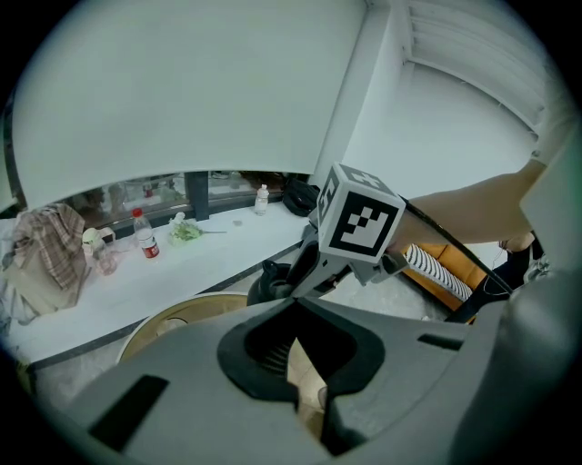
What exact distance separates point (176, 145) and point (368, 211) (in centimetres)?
67.7

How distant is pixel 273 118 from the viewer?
620 millimetres

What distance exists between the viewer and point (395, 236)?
0.479ft

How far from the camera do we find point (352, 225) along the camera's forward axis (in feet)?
0.375

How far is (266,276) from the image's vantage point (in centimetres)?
24.4

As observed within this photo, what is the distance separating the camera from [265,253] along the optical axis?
958 mm

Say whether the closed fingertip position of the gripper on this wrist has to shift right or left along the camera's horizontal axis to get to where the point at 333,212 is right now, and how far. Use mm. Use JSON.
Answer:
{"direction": "right", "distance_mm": 27}

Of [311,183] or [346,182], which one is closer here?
[346,182]

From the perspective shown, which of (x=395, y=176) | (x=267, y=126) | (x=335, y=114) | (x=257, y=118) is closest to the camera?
(x=257, y=118)

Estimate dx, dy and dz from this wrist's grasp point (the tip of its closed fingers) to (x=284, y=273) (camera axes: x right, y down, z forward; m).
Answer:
(-0.022, 0.029, 0.149)

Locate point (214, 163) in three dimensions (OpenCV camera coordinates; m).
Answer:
(-0.364, -0.320, 0.560)

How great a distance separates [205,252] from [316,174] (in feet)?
3.522

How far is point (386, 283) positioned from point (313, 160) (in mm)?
1470

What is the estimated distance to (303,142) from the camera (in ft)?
2.870

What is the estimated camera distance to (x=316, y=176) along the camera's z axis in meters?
1.199

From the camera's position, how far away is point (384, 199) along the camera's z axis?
103mm

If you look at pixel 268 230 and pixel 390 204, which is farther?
pixel 268 230

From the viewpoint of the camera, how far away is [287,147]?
0.816 meters

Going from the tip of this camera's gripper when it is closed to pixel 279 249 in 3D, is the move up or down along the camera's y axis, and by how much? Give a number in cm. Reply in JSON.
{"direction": "down", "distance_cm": 8.8}

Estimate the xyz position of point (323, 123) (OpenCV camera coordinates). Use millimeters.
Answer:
(247, -841, 885)

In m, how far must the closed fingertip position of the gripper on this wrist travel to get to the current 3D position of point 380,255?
0.089

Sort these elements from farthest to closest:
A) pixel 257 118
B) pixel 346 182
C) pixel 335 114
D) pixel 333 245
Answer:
pixel 335 114
pixel 257 118
pixel 333 245
pixel 346 182

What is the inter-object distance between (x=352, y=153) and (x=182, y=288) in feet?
5.054

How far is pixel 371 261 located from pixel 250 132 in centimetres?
76.3

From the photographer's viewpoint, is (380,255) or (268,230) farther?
(268,230)

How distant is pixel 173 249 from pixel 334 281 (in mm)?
663

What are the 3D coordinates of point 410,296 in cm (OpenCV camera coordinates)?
(137.5, 75.4, 120.1)
